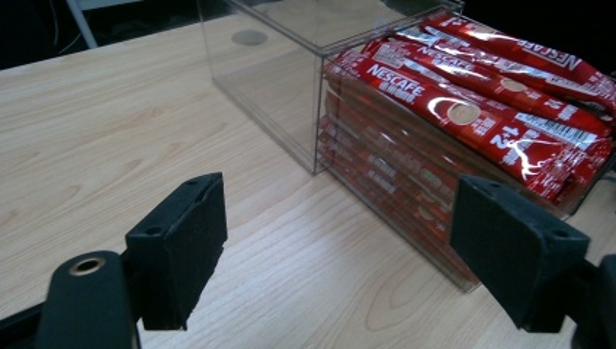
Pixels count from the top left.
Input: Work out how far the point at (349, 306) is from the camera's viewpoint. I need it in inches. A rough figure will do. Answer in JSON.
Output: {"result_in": 8}
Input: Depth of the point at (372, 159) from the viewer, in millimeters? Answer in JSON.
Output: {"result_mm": 219}
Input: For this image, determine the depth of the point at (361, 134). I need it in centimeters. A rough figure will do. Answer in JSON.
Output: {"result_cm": 21}
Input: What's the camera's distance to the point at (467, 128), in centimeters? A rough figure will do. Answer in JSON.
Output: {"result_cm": 15}
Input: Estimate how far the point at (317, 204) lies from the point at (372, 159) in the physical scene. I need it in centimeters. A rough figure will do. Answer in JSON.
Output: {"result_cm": 6}
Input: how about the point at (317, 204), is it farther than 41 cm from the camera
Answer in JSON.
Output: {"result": false}
